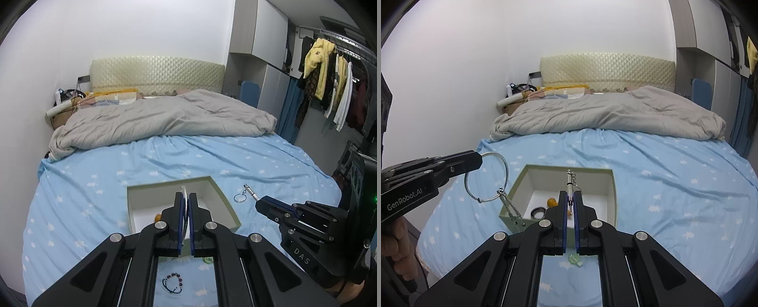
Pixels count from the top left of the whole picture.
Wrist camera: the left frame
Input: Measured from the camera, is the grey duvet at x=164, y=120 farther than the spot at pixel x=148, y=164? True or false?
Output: true
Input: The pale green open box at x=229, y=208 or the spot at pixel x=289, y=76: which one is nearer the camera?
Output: the pale green open box at x=229, y=208
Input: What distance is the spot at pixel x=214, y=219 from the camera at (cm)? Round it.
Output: 42 cm
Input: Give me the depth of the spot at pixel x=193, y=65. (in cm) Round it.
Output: 160 cm
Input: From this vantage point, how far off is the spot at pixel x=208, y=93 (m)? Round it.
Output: 1.31 m
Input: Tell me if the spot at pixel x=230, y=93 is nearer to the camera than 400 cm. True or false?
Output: true
